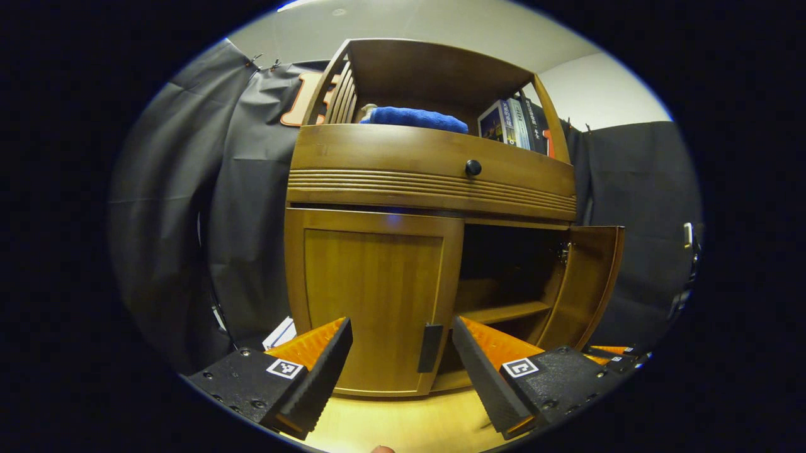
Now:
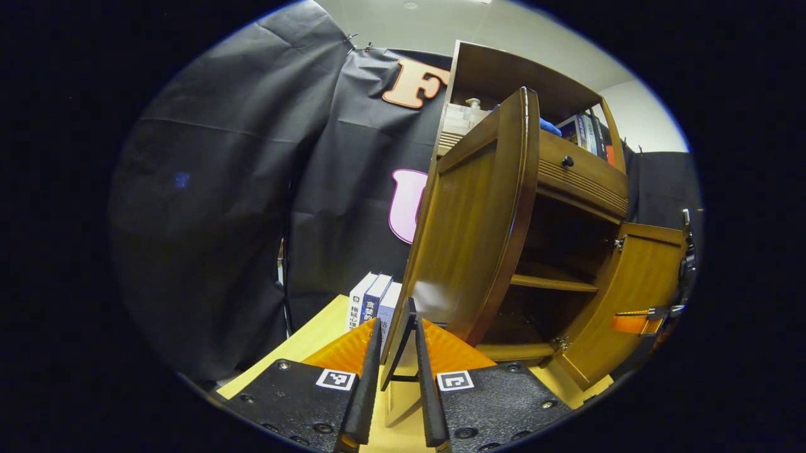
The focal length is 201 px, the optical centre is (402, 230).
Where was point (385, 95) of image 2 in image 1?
[283, 119]
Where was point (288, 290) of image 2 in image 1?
[232, 335]
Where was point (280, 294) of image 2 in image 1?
[226, 338]
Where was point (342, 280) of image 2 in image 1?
[277, 321]
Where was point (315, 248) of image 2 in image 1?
[239, 295]
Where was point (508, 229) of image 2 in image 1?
moved
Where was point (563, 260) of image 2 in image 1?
[508, 272]
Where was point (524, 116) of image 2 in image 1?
moved
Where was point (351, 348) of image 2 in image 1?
on the gripper
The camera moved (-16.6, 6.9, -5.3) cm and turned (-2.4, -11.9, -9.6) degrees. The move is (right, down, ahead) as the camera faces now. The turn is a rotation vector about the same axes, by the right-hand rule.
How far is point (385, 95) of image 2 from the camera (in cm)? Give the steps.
Match in image 1: (283, 119)
Lens distortion: too large to triangulate
Depth ≈ 63.5 cm
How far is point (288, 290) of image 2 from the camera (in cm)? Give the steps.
Match in image 1: (232, 335)
Lens distortion: too large to triangulate
Depth ≈ 62.1 cm
